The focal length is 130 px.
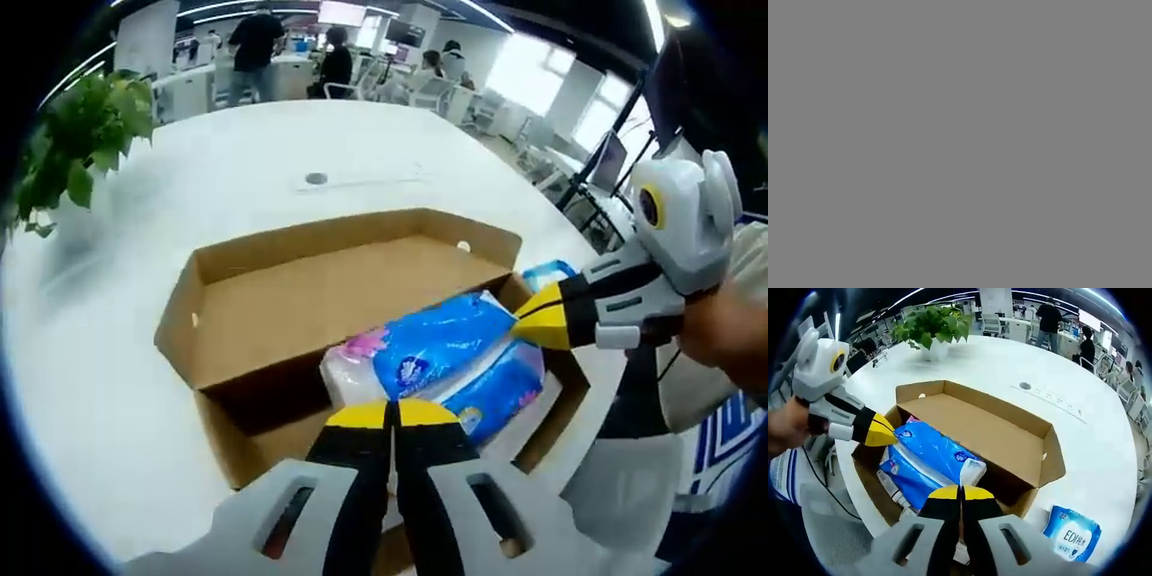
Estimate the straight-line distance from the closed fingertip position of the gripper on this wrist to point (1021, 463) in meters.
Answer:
0.077

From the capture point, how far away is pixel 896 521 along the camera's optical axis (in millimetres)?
133

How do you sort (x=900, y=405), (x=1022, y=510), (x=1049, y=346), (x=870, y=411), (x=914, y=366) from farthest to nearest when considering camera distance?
(x=1049, y=346) > (x=914, y=366) > (x=900, y=405) > (x=870, y=411) > (x=1022, y=510)

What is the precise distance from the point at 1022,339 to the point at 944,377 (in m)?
2.798

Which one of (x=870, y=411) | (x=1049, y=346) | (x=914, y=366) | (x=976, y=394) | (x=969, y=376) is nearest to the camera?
(x=870, y=411)

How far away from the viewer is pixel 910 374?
522 millimetres

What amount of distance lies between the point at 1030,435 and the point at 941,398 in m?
0.227

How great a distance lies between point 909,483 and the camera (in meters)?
0.125

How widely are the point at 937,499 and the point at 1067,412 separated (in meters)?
0.404

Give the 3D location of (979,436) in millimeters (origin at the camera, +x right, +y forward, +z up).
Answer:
(30, 195, -10)

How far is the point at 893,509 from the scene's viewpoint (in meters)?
0.163

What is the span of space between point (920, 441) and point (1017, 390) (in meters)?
0.337

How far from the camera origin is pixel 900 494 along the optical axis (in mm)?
191

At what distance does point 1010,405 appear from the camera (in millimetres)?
257

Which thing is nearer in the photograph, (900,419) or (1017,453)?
(1017,453)

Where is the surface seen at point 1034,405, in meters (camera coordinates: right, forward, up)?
(0.206, 0.307, 0.067)

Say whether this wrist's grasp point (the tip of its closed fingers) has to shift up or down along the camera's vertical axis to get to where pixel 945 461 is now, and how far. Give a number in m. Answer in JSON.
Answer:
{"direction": "up", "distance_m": 0.022}

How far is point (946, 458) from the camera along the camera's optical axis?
0.429 ft

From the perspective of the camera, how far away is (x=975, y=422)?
23.6 cm

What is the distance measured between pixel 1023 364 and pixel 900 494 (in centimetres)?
61.9

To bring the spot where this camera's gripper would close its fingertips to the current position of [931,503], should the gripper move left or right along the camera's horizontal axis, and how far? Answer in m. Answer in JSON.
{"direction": "left", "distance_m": 0.032}

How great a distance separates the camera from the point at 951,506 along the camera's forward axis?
7.3 centimetres

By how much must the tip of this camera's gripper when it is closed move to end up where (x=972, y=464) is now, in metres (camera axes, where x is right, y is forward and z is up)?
(0.001, 0.002, 0.019)

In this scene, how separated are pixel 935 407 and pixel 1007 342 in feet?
2.576

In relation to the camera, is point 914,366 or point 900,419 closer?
point 900,419

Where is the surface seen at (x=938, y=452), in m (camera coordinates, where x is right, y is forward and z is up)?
(-0.024, 0.134, -0.025)

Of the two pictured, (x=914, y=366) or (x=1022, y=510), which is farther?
(x=914, y=366)
